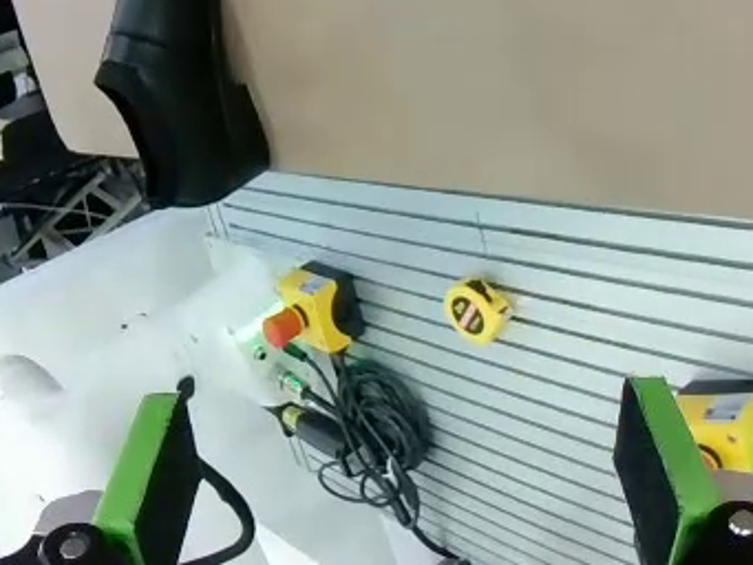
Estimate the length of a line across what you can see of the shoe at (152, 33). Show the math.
Actual span ≈ 8.8 cm
Opposite edges: (108, 46), (220, 14)
Span in pixels = √((220 − 108)² + (46 − 14)²) = 116 px
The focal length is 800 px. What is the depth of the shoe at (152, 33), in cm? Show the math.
Distance = focal length × actual span / span in pixels = 800 × 8.8 / 116 = 60.7 cm
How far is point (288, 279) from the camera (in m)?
0.901
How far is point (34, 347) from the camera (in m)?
1.791
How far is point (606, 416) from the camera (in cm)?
66.9
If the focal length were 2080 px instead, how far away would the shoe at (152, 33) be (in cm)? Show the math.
Distance = focal length × actual span / span in pixels = 2080 × 8.8 / 116 = 157.8 cm
